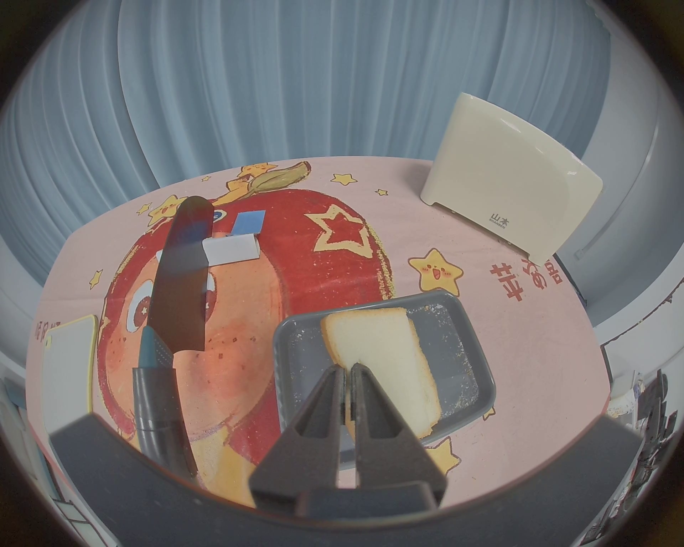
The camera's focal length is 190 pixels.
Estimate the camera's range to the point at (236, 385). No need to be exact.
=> Roughly 114 millimetres.
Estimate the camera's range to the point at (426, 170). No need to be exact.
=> Roughly 331 millimetres.
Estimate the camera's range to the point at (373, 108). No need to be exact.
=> Roughly 617 millimetres.
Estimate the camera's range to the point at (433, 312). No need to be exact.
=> Roughly 152 millimetres.
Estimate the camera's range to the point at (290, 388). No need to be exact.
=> Roughly 112 millimetres.
